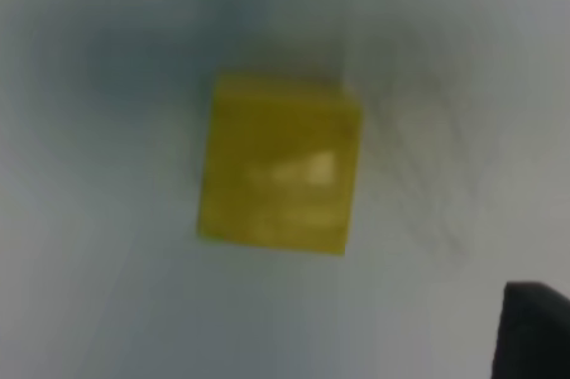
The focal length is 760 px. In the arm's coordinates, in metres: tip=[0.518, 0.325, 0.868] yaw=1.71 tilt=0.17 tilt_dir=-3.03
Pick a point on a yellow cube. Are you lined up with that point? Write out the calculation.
Yellow cube: at (283, 137)
Where the gripper would land: (241, 170)
Error right in the picture ≈ 0.011 m
Error up in the picture ≈ 0.009 m
Picture right, in the arm's axes = (cos(yaw), sin(yaw)) = (cos(1.71), sin(1.71)) = (-0.139, 0.990)
Picture up, in the arm's axes = (-sin(yaw), cos(yaw)) = (-0.990, -0.139)
Move = error right × picture right + error up × picture up = 0.011 × (-0.139, 0.990) + 0.009 × (-0.990, -0.139) = (-0.010, 0.010) m
Goal = tip + move = (0.518, 0.325) + (-0.010, 0.010) = (0.508, 0.335) m
Length of the move = √((-0.010)² + 0.010²) = 0.014 m
Lined up (within 0.02 m)? 0.014 < 0.02, so yes
